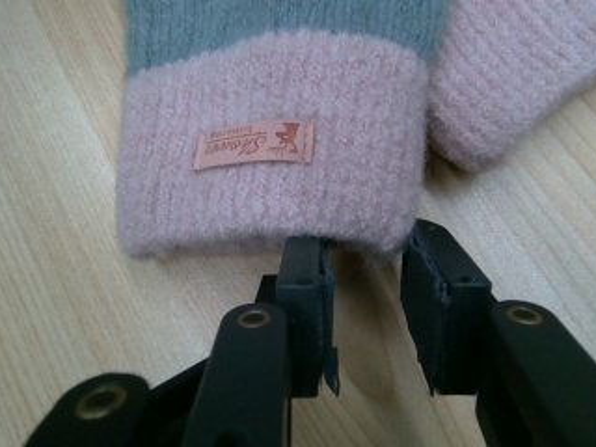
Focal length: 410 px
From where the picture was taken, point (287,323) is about 68 millimeters away.
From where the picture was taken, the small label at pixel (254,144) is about 103 millimeters away.
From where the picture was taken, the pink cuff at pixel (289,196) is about 99 millimeters away.
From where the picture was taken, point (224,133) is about 106 millimeters away.
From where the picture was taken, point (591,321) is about 106 millimeters away.
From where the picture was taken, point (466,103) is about 105 millimeters away.
